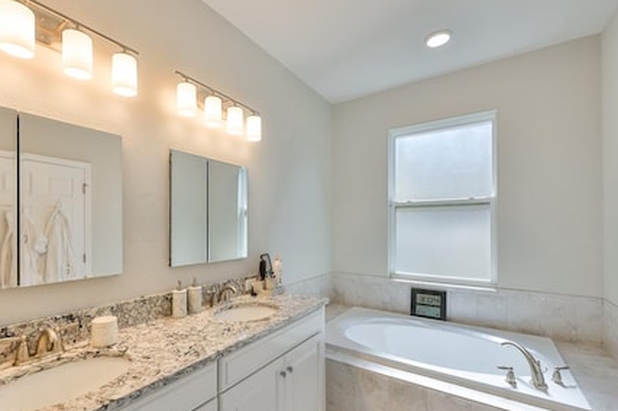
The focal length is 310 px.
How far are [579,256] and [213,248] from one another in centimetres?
251

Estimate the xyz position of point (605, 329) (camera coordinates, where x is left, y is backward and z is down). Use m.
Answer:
(-1.91, -2.34, 0.82)

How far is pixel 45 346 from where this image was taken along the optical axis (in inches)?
37.9

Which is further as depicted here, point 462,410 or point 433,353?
point 433,353

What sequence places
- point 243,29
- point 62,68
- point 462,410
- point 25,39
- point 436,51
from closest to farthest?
point 25,39
point 62,68
point 462,410
point 243,29
point 436,51

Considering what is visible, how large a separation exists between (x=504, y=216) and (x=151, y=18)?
9.01 feet

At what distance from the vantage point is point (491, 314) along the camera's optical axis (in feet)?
8.65

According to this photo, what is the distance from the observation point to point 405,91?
3.00 m

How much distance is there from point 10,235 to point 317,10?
191 cm

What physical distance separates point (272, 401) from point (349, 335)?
45.4 inches

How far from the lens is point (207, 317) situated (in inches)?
59.5

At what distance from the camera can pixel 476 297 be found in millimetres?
2687

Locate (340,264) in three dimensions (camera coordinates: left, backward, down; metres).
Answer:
(-0.27, -3.23, 0.59)

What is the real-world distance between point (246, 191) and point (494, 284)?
2068 mm

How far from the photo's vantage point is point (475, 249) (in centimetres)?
278

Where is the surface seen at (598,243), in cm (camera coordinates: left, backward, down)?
(-191, -241, 26)

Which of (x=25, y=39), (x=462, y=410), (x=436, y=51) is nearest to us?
(x=25, y=39)

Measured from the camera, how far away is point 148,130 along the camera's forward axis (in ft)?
4.70

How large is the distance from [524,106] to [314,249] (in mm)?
1964

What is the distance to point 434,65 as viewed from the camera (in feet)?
8.72

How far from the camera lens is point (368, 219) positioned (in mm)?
3125

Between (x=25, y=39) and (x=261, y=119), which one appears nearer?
(x=25, y=39)
